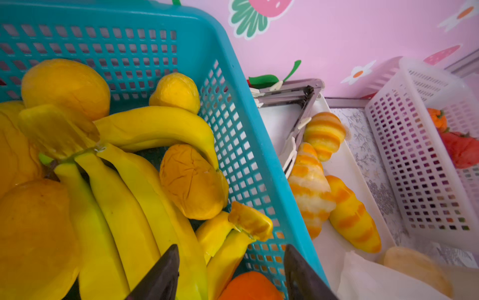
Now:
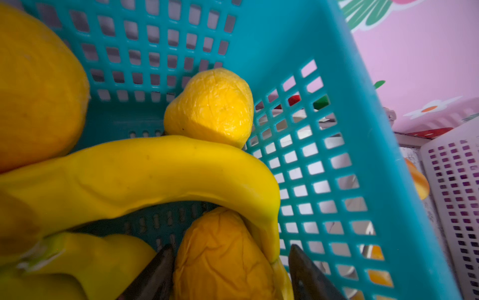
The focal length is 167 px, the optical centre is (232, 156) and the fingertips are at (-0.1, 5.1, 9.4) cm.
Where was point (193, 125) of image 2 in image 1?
[162, 103]
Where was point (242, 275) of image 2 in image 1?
[190, 161]
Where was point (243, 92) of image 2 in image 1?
[187, 83]
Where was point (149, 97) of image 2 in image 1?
[140, 95]
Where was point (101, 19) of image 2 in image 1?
[112, 59]
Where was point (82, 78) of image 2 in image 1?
[107, 87]
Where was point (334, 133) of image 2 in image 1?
[232, 103]
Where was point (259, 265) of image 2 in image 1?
[201, 160]
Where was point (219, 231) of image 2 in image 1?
[178, 147]
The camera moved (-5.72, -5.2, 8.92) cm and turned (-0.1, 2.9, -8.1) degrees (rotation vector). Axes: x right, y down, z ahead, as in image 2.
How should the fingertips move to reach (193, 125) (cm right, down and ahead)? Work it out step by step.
Same point in image 1: (162, 103)
Lens distortion: small, but non-square pixels can throw off triangulation
Depth by eye ≈ 8.9 cm
Right of the camera = (x − centre x) × depth ÷ focal length = (193 − 232) × 8.9 ÷ 167 = -2.1 cm
Down from the camera = (y − centre y) × depth ÷ focal length = (125 − 156) × 8.9 ÷ 167 = -1.7 cm
From the fingertips = (right, down, depth) − fingertips = (-2.1, -1.7, 8.9) − (-0.1, 5.1, 9.4) = (-2.0, -6.8, -0.5) cm
Between the fingers? no
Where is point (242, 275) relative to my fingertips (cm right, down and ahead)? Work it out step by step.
Same point in image 1: (190, 161)
Lens distortion: small
Corrected for the turn = (190, 161) rotated by (0.1, -2.9, 8.1) degrees = (181, 154)
Parallax in y = 154 − 275 = -121 px
Pixels from centre = 154 − 156 = -2 px
Depth = (focal length × move down − pixels from centre × move ahead) ÷ parallax = (167 × (-5.2) − (-2) × 8.92) ÷ (-121) = (-868.4 − (-17.84)) ÷ (-121) = -850.56 ÷ (-121) = 7.0 cm
Right of the camera ≈ 0.4 cm
Down from the camera ≈ 4.6 cm
From the fingertips = (right, down, depth) − fingertips = (0.4, 4.6, 7.0) − (-0.1, 5.1, 9.4) = (0.5, -0.5, -2.4) cm
Between the fingers? maybe
